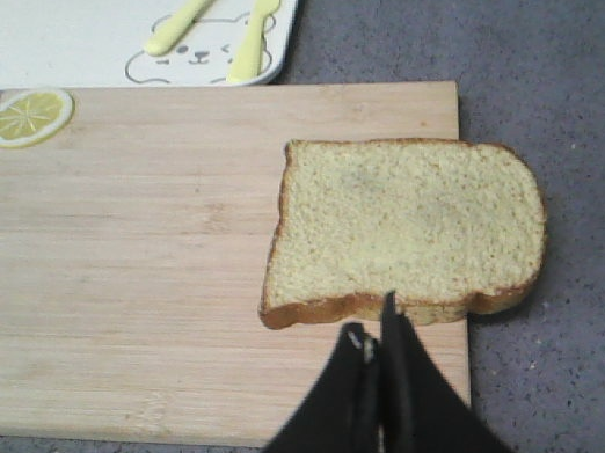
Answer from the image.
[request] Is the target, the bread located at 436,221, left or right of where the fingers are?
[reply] I'd say right.
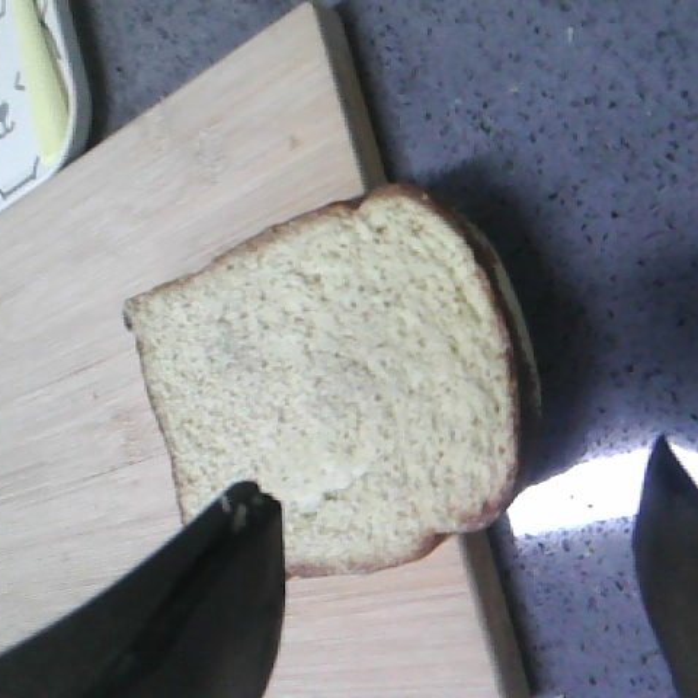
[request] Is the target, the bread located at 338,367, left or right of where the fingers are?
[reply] I'd say left.
